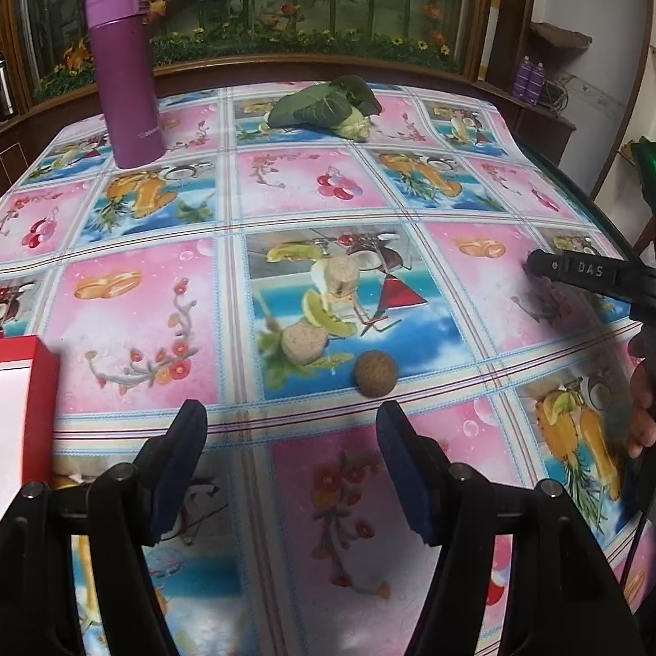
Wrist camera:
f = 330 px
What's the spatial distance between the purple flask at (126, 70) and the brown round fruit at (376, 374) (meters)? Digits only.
0.347
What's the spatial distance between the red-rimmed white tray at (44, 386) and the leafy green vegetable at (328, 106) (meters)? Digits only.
0.387
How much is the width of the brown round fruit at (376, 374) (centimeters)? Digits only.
2.3
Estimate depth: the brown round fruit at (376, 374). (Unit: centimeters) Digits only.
15.3
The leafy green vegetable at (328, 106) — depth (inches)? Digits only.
13.1
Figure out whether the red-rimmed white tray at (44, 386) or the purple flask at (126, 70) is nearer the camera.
red-rimmed white tray
